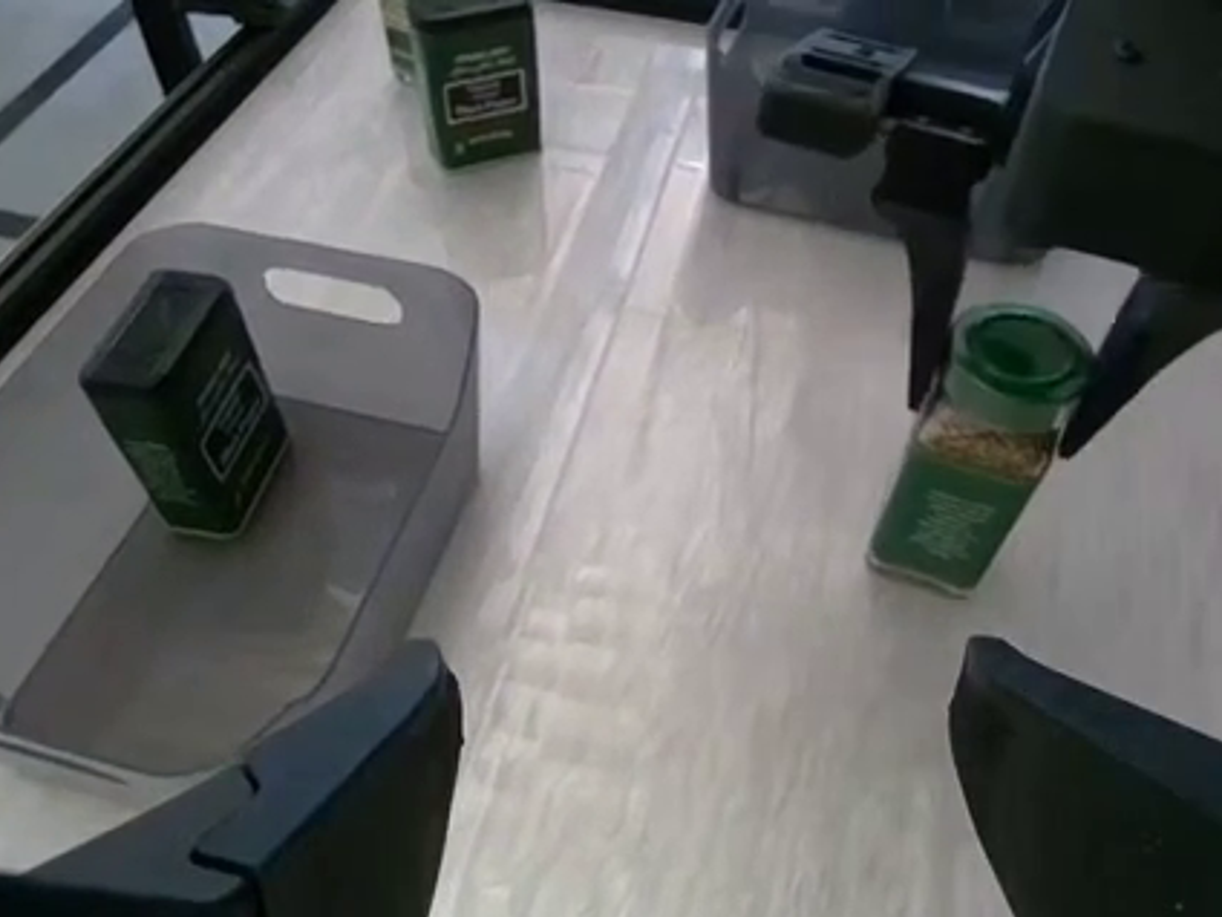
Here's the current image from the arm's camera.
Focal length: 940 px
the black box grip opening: 6.4cm
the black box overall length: 9.6cm
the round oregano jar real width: 4.5cm
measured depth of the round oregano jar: 32.3cm
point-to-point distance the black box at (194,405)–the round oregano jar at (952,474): 27.7cm
